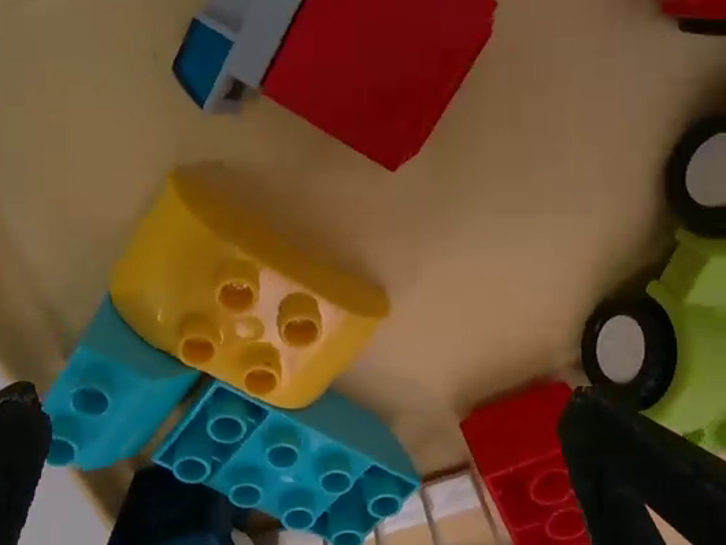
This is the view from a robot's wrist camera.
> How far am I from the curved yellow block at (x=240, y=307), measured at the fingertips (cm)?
3.2cm.
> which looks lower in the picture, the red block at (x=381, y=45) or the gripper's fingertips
The gripper's fingertips.
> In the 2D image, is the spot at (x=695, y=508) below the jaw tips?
Yes.
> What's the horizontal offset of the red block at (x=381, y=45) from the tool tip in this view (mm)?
Right: 14mm.
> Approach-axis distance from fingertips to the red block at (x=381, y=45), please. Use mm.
28mm.
